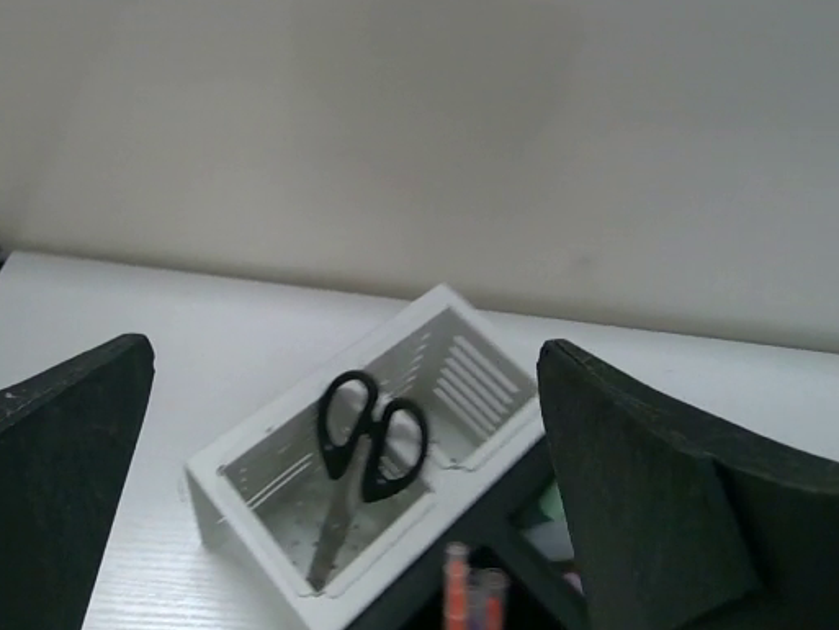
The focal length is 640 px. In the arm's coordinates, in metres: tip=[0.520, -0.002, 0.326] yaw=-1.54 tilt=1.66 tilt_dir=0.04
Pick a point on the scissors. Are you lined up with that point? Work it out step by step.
Scissors: pixel (376, 486)
Where the gripper would land if it went straight down: (302, 600)
Offset right in the image ≈ 0.034 m
Offset up in the image ≈ 0.056 m
Image right, in the arm's axes = (cos(yaw), sin(yaw)) = (cos(-1.54), sin(-1.54)) = (0.031, -1.000)
Image up, in the arm's axes = (-sin(yaw), cos(yaw)) = (1.000, 0.031)
Move = offset right × image right + offset up × image up = 0.034 × (0.031, -1.000) + 0.056 × (1.000, 0.031) = (0.057, -0.032) m
New position = tip + move = (0.520, -0.002) + (0.057, -0.032) = (0.577, -0.034) m
Distance to move = √(0.057² + (-0.032)²) = 0.065 m
Lined up (within 0.02 m)? 0.065 ≥ 0.02, so no
